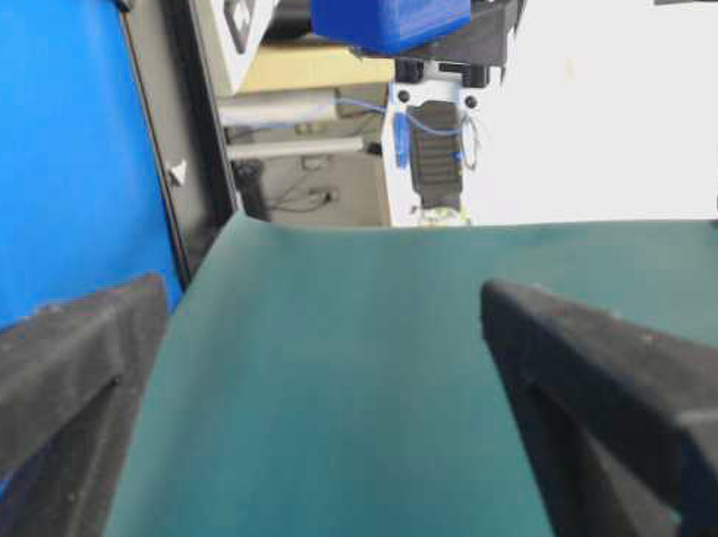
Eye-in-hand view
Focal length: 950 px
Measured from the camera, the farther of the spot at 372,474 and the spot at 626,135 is the spot at 626,135.
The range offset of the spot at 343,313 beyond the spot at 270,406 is 11.6 centimetres.
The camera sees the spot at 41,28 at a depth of 63.8 centimetres.
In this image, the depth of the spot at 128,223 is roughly 76.5 centimetres.
